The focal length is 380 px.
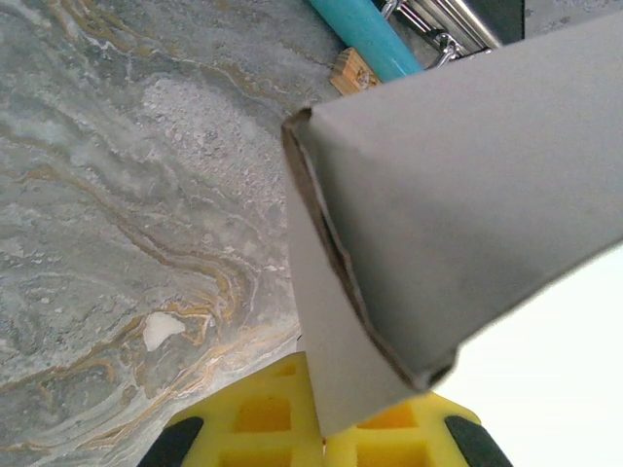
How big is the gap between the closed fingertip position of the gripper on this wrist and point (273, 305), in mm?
158

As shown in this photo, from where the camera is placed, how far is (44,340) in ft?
0.531

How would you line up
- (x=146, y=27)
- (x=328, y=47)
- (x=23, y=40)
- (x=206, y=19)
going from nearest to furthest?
(x=23, y=40) → (x=146, y=27) → (x=206, y=19) → (x=328, y=47)

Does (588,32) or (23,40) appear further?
(23,40)

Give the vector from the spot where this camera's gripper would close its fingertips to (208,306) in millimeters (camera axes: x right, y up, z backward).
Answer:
(-62, -6, -123)

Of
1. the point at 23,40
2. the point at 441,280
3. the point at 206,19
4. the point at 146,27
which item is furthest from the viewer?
the point at 206,19

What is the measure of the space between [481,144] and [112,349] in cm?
18.7

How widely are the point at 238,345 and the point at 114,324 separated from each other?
73mm

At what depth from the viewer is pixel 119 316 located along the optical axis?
183 mm

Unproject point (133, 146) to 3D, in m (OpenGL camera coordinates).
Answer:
(-0.091, 0.044, -0.189)

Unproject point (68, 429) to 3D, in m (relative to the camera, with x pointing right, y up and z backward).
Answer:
(-0.110, -0.087, -0.167)

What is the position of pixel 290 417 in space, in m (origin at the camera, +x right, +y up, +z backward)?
(-0.004, -0.031, -0.065)

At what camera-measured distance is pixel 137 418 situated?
18.8cm

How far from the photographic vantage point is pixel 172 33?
0.204 metres

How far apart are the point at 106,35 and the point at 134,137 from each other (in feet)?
0.161

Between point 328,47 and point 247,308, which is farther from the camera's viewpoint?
point 328,47

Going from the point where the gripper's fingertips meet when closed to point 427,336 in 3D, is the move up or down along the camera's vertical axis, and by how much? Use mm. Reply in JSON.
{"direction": "up", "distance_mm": 24}

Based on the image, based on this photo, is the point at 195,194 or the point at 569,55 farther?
the point at 195,194

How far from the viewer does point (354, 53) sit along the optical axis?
288 mm

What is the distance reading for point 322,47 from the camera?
284mm

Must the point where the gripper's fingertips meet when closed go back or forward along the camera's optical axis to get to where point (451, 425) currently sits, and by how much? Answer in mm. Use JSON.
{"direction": "back", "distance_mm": 34}

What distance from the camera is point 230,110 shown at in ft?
0.749

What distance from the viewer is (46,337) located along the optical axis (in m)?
0.162

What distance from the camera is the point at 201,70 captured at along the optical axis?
216 mm

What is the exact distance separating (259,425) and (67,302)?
141 mm

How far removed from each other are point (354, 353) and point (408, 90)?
1.61 inches

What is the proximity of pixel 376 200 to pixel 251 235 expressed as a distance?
0.192m
